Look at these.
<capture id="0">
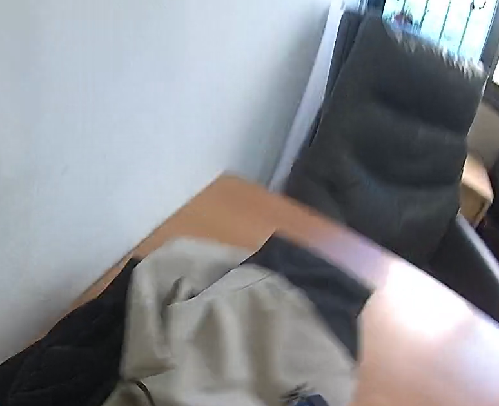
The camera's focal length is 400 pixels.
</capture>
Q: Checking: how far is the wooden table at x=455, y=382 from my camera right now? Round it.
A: 59 centimetres.
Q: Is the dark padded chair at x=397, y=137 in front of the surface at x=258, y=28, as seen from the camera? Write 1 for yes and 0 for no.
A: 0
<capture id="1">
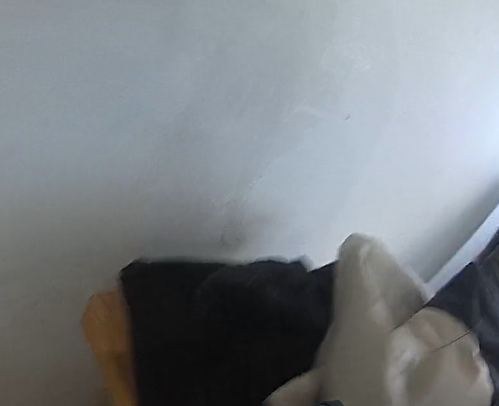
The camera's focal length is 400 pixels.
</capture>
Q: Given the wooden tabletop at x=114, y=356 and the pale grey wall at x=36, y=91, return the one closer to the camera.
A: The pale grey wall.
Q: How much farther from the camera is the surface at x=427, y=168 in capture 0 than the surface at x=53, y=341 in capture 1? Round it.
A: 94 centimetres.
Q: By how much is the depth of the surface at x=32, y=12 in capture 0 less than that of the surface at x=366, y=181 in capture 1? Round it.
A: 26 centimetres.
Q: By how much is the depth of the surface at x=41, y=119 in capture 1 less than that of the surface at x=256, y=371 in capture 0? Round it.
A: 12 centimetres.
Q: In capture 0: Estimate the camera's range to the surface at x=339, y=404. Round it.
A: 38 centimetres.
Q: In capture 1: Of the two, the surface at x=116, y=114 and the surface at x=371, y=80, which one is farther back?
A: The surface at x=371, y=80.
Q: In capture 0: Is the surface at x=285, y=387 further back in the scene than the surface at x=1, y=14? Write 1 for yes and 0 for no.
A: 1
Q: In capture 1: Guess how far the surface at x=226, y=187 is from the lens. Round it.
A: 39 centimetres.
